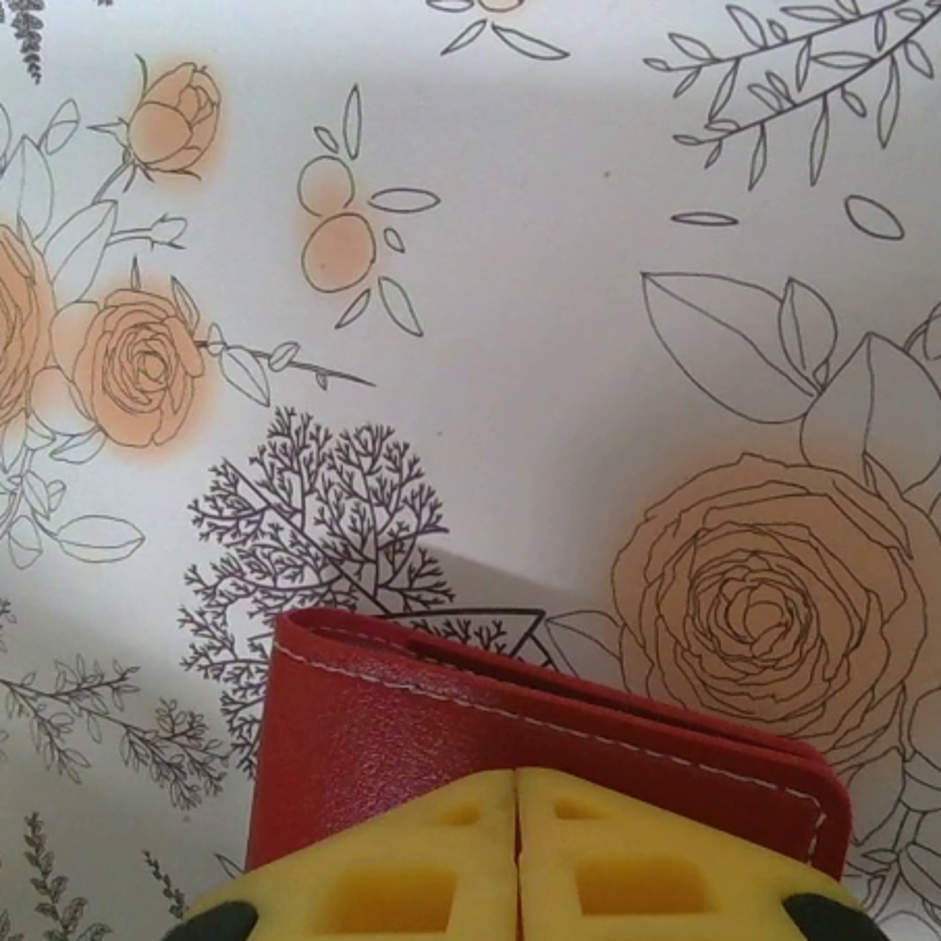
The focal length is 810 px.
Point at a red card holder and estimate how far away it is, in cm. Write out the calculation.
Pixel: (387, 711)
Edge pixels: (260, 738), (806, 745)
Size in the image = √((806 − 260)² + (745 − 738)²) = 546 px
Real size ≈ 6.9 cm
Distance = focal length × real size / size in the image = 810 × 6.9 / 546 = 10.2 cm
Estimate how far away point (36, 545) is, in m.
0.146
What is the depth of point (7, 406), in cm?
14.7
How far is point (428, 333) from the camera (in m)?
0.113
